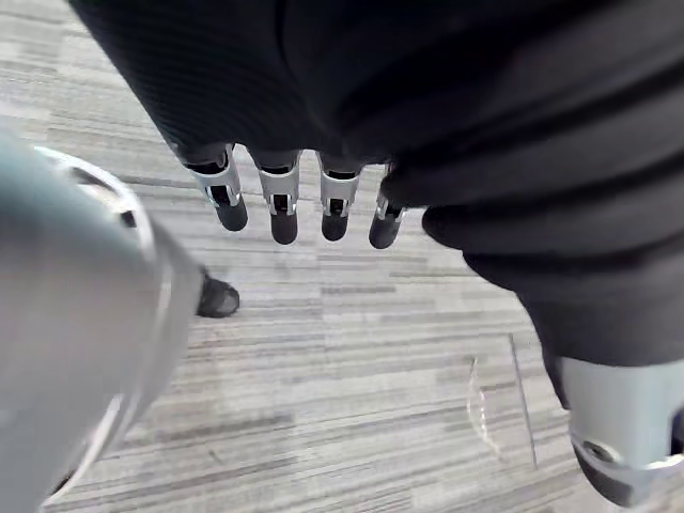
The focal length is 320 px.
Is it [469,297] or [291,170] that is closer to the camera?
[291,170]

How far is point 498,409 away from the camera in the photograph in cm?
70.7

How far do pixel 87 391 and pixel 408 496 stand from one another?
60.9cm

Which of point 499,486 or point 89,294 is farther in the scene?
point 499,486

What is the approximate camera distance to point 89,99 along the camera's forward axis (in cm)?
52.1

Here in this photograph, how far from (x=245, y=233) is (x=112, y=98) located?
300 mm

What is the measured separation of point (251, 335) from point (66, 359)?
0.399 m

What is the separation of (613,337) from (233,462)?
0.581 metres

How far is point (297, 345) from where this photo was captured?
57.6 centimetres

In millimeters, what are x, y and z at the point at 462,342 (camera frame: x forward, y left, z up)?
(702, -242, -165)

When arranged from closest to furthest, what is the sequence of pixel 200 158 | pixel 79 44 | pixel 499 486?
pixel 200 158 → pixel 79 44 → pixel 499 486

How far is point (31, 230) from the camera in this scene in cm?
13.8

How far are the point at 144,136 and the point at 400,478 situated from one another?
750mm

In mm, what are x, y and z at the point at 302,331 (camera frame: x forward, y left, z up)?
(583, 86, -118)

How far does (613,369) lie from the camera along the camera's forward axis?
0.311 ft

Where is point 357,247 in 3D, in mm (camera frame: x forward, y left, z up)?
(650, -14, 38)

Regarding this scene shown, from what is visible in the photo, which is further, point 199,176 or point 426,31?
point 199,176

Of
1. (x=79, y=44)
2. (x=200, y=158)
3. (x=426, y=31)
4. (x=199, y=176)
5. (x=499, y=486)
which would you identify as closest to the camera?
(x=426, y=31)

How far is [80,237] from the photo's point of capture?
0.544 feet

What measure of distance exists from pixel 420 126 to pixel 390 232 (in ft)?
0.516

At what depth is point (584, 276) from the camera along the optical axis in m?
0.056

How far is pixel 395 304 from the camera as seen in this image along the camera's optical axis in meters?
0.659

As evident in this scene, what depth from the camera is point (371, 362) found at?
619 mm
